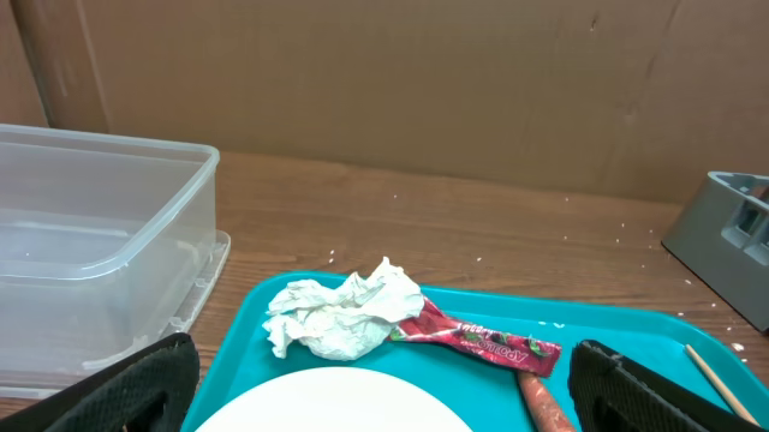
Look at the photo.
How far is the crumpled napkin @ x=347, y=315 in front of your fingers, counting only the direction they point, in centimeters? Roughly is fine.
15 centimeters.
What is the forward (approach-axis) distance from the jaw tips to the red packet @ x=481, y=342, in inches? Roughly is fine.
6 inches.
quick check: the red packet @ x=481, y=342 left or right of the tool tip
Right.
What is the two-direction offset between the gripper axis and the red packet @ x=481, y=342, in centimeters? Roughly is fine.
Right by 7 centimeters, down by 14 centimeters.
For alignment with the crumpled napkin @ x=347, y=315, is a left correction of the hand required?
Yep.
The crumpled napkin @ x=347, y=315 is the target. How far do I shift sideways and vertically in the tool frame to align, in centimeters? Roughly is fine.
Left by 3 centimeters, down by 11 centimeters.
